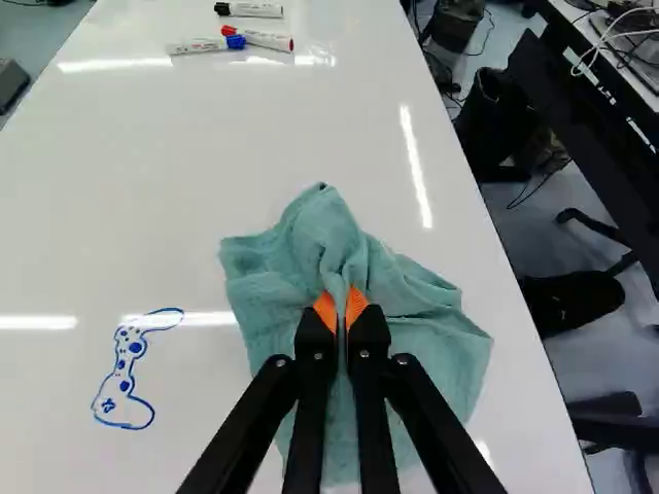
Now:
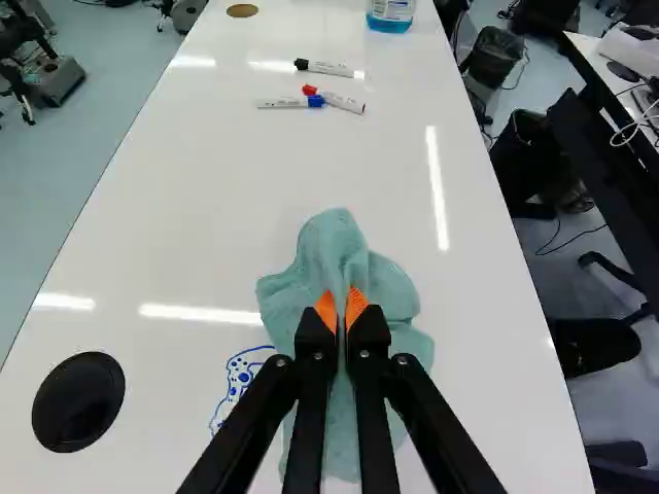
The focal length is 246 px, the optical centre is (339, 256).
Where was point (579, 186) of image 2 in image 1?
[551, 143]
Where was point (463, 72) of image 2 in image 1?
[426, 39]
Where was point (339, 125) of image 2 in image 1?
[263, 65]
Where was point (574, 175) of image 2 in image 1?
[545, 131]
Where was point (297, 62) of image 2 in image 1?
[217, 6]
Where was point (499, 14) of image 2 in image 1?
out of view
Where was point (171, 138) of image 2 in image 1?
[66, 96]
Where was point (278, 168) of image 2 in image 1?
[189, 114]
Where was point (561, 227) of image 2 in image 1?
[536, 188]
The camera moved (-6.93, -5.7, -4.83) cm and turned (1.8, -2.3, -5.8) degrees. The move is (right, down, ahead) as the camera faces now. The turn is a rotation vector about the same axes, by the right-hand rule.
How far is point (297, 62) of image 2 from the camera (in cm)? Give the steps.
Match in image 1: (217, 6)
Lens distortion: too large to triangulate
Estimated depth ≈ 47.9 cm
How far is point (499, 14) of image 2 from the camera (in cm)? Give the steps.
Match in image 1: out of view, so can't triangulate
Estimated depth ≈ 263.7 cm
